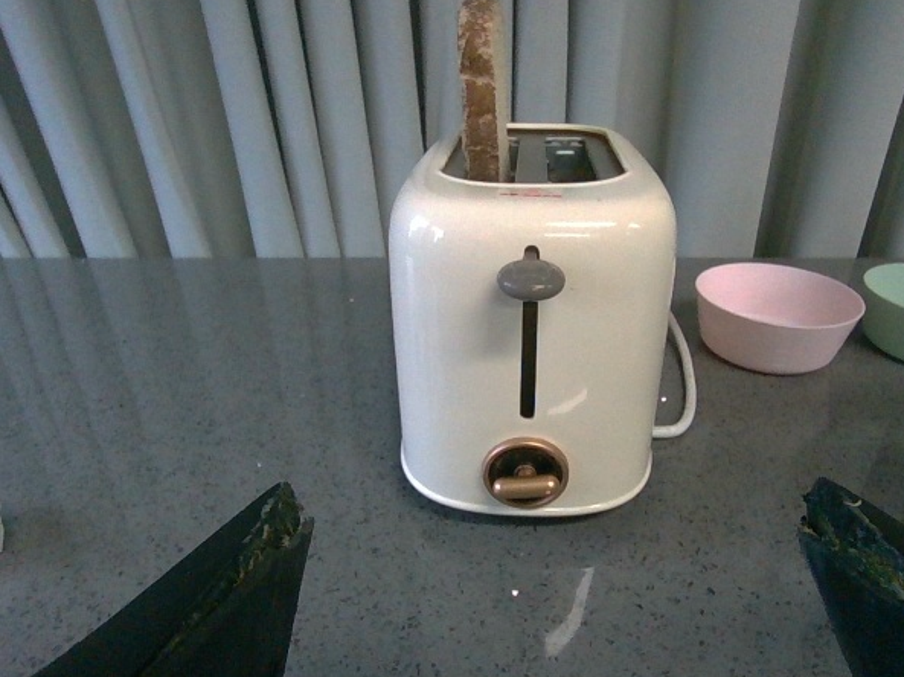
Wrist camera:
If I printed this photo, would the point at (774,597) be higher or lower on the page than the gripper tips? lower
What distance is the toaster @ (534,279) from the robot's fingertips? 0.124 m
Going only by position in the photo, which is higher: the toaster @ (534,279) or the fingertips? the toaster @ (534,279)
